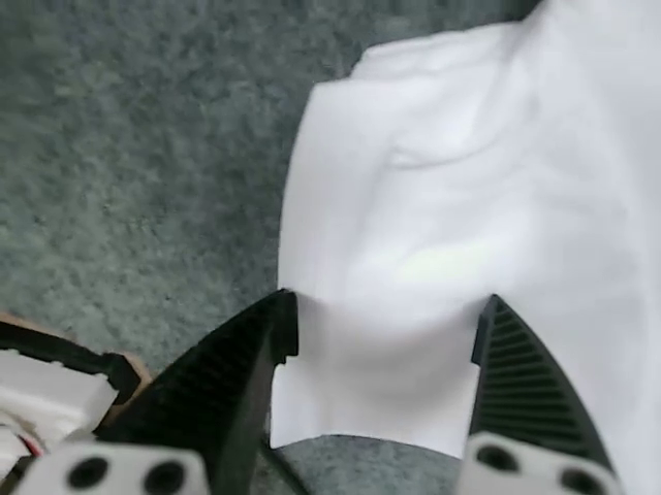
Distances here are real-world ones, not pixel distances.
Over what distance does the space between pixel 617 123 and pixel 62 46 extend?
0.111 meters

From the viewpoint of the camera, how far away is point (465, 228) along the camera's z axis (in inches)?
4.13

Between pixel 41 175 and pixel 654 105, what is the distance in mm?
134

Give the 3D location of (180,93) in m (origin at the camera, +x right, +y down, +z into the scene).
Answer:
(-0.030, -0.031, 0.099)

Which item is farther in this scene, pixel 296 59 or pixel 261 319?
pixel 261 319

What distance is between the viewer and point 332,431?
15.3 cm

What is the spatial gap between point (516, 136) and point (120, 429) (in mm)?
92

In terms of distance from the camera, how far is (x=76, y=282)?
134mm

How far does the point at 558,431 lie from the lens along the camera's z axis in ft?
0.259

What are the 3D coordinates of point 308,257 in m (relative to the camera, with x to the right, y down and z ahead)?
(-0.004, 0.004, 0.116)

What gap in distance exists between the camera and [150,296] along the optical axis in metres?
0.134

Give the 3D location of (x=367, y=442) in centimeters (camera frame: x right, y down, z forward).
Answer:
(1.4, 6.8, 15.7)

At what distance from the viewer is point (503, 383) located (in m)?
0.091

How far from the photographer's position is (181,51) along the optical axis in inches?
3.71

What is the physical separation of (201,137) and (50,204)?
0.048m

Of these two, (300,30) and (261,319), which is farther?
(261,319)

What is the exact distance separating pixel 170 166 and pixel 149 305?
0.156ft

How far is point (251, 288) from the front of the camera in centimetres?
12.7

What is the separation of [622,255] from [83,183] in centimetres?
12.6

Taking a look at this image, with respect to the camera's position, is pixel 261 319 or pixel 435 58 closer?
pixel 435 58

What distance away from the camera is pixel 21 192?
119 mm
